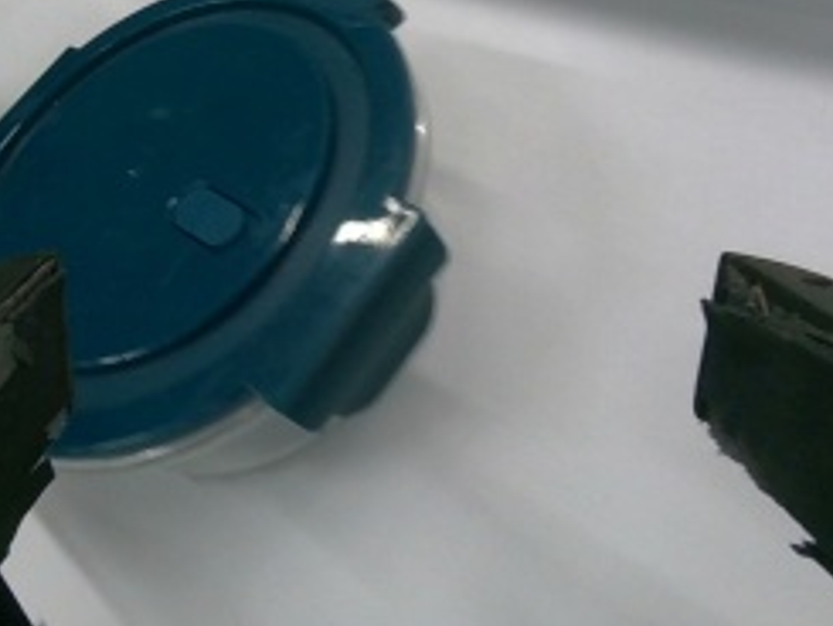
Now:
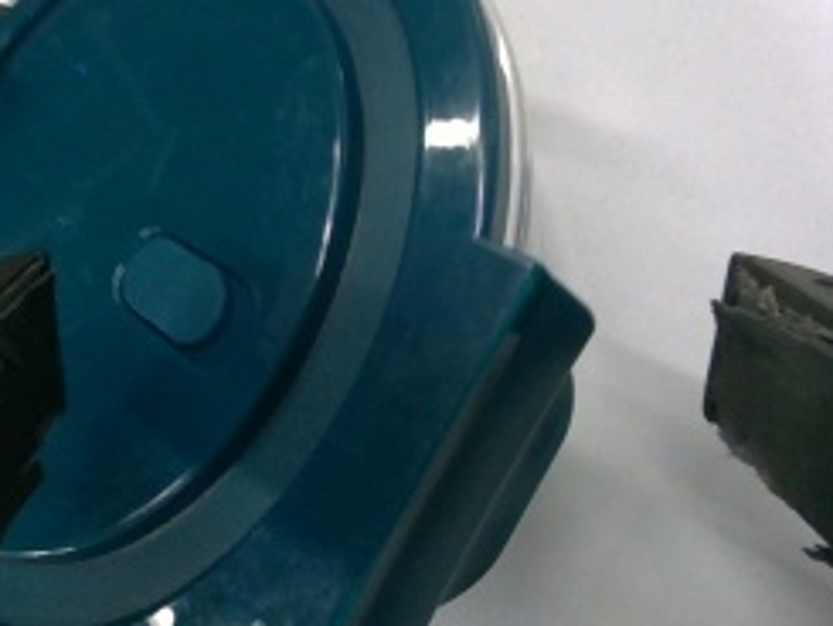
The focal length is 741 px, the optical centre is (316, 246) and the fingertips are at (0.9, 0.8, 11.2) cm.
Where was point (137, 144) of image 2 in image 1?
[192, 138]
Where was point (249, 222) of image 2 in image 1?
[262, 182]
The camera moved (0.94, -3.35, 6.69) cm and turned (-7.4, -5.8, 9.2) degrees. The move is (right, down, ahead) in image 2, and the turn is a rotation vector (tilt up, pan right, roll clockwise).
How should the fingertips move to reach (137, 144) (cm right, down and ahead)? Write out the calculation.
Match in image 1: (192, 138)
Lens distortion: small
Without the rotation = (192, 138) rotated by (7.4, 5.8, -9.2) degrees = (242, 56)
Disparity in x = 242 - 137 = 105 px
Pixels from centre = 242 - 316 = -74 px
Depth = (focal length * move right - pixels from centre * move ahead) / disparity = (741 * 0.94 - (-74) * 6.69) / 105 = (696.54 - (-495.06)) / 105 = 1191.6 / 105 = 11.3 cm
Right of the camera = (x - centre x) * depth / focal length = (137 - 316) * 11.3 / 741 = -2.7 cm
Down from the camera = (y - centre y) * depth / focal length = (144 - 246) * 11.3 / 741 = -1.6 cm
Offset = (right, down, depth) - fingertips = (-2.7, -1.6, 11.3) - (0.9, 0.8, 11.2) = (-3.6, -2.4, 0.1) cm
Between the fingers? no
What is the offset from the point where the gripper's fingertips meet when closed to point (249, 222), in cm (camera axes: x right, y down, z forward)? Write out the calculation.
Match in image 1: (262, 182)
Lens distortion: small
Without the rotation = (262, 182) rotated by (7.4, 5.8, -9.2) degrees = (319, 88)
Disparity in y = 88 - 222 = -134 px
Pixels from centre = 88 - 246 = -158 px
Depth = (focal length * move down - pixels from centre * move ahead) / disparity = (741 * (-3.35) - (-158) * 6.69) / (-134) = (-2482.35 - (-1057.02)) / (-134) = -1425.33 / (-134) = 10.6 cm
Right of the camera = (x - centre x) * depth / focal length = (249 - 316) * 10.6 / 741 = -1.0 cm
Down from the camera = (y - centre y) * depth / focal length = (222 - 246) * 10.6 / 741 = -0.3 cm
Offset = (right, down, depth) - fingertips = (-1.0, -0.3, 10.6) - (0.9, 0.8, 11.2) = (-1.9, -1.1, -0.6) cm
Between the fingers? maybe
